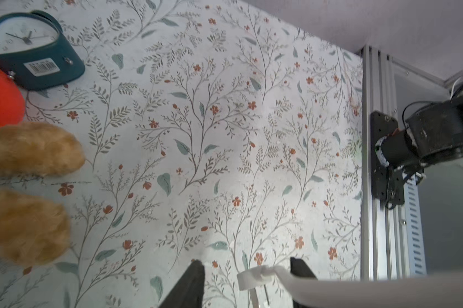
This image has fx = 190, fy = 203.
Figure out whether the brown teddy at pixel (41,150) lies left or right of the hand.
Left.
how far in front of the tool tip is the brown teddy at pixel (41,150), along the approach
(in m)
0.136 metres.
